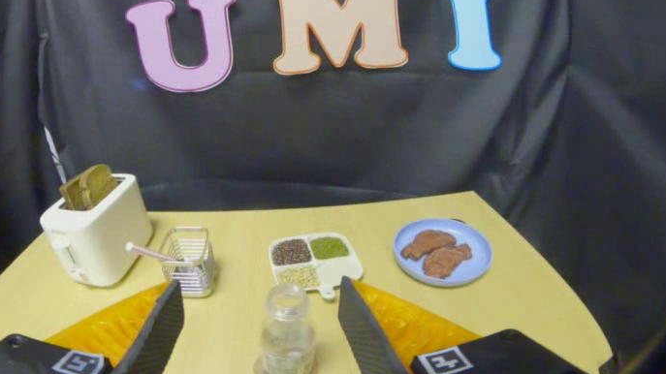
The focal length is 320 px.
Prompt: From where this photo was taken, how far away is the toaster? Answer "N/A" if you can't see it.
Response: 378 millimetres

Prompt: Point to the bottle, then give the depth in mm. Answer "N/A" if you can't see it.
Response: 288,336, 272 millimetres

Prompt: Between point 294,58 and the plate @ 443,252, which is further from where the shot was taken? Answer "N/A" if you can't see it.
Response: point 294,58

